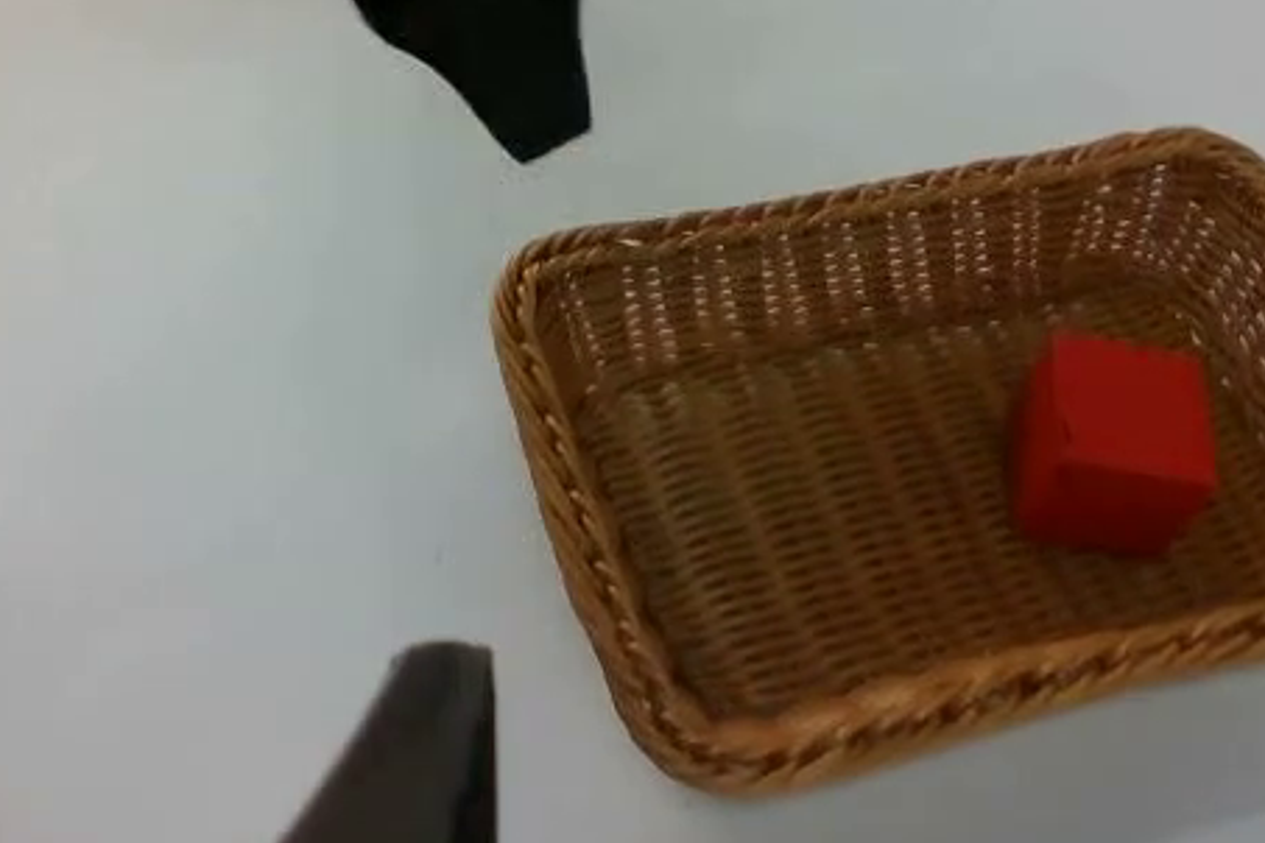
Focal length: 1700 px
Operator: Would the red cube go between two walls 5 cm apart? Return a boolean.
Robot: false
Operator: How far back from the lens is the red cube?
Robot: 53.7 cm
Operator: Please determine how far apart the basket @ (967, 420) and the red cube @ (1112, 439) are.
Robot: 7.2 cm
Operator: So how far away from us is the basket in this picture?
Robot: 60.3 cm
